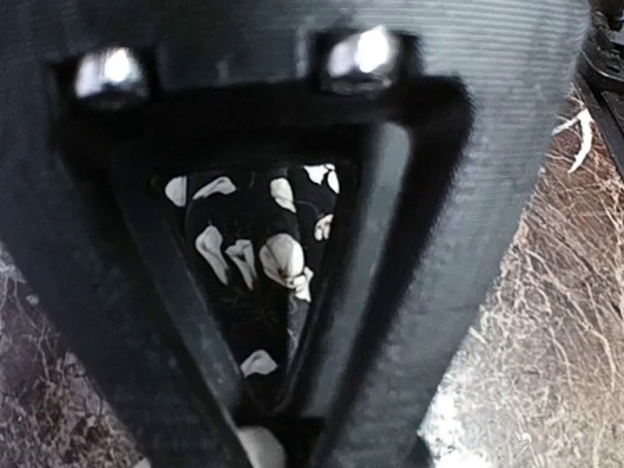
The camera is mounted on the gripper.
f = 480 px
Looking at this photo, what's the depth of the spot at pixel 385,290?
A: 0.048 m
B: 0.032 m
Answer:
A
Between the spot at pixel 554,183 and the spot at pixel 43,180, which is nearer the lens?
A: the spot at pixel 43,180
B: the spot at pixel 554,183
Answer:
A
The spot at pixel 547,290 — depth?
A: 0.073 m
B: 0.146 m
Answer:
B
